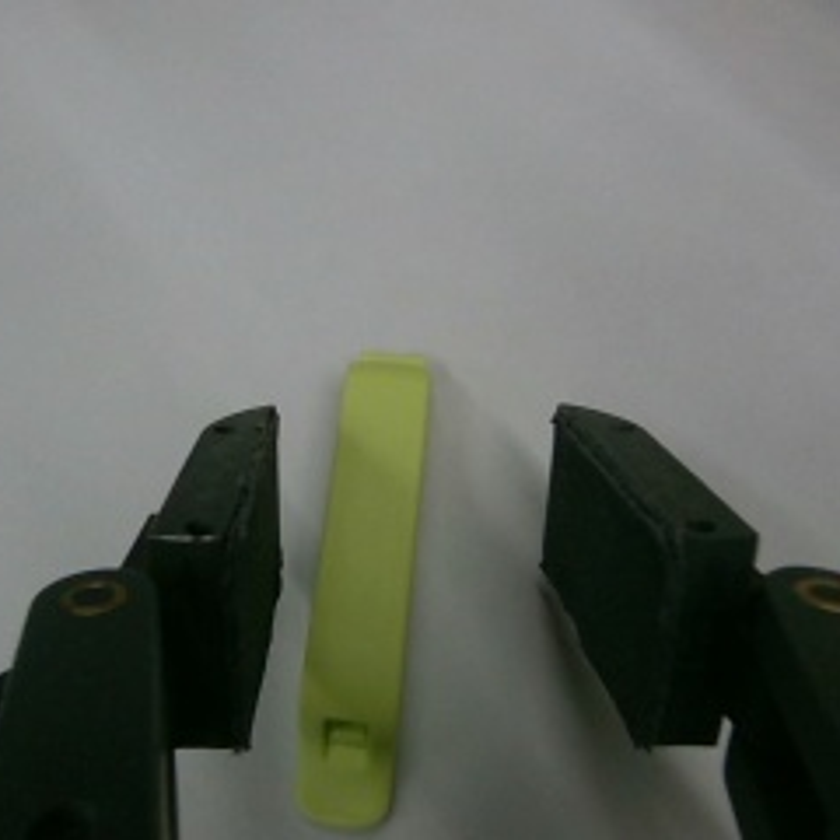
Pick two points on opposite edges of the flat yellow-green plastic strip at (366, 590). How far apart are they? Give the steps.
Real size ≈ 1.3 cm
Opposite edges: (318, 586), (412, 595)
Size in the image = √((412 - 318)² + (595 - 586)²) = 94 px
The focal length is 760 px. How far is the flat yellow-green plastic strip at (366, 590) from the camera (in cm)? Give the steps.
Depth = focal length · real size / size in the image = 760 · 1.3 / 94 = 10.5 cm
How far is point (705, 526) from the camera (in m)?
0.07
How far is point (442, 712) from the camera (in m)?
0.10
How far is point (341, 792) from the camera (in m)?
0.10
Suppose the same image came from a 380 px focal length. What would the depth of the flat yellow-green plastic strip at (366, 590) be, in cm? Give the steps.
Depth = focal length · real size / size in the image = 380 · 1.3 / 94 = 5.3 cm
